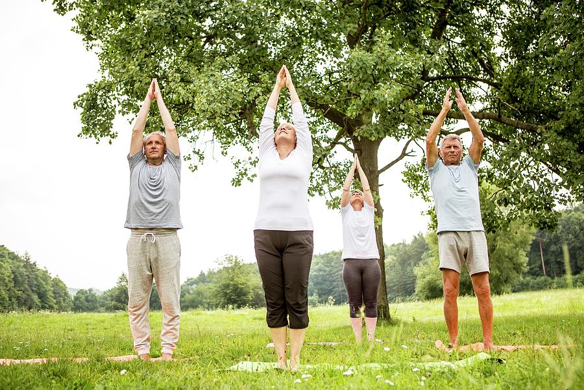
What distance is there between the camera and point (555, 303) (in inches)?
654

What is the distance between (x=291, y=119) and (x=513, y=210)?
603 cm

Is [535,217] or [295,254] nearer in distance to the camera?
[295,254]

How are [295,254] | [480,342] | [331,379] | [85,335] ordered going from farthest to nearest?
[85,335] > [480,342] > [295,254] > [331,379]

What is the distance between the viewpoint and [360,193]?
737 centimetres

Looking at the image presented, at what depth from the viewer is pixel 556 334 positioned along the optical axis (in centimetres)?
675

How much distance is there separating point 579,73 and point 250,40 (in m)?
6.73

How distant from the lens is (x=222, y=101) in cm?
892

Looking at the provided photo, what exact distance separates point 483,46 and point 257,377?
37.4ft

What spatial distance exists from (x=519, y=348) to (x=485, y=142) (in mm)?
10012

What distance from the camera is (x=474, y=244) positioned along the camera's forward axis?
5328mm

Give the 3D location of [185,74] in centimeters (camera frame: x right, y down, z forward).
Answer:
(-232, -263, 1020)

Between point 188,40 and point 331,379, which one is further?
point 188,40

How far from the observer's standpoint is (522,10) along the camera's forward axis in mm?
11766

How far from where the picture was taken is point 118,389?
3199mm

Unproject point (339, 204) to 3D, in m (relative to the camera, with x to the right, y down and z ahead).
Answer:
(1.15, 0.23, 11.27)

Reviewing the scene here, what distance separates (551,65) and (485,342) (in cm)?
691

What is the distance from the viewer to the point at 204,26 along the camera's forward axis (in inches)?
429

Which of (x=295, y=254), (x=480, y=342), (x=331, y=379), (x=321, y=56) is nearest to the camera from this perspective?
(x=331, y=379)

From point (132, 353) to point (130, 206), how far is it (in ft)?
7.79

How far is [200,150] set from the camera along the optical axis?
1400 centimetres

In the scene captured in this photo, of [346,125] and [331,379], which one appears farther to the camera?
[346,125]

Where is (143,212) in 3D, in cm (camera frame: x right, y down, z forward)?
(-154, 18, 482)
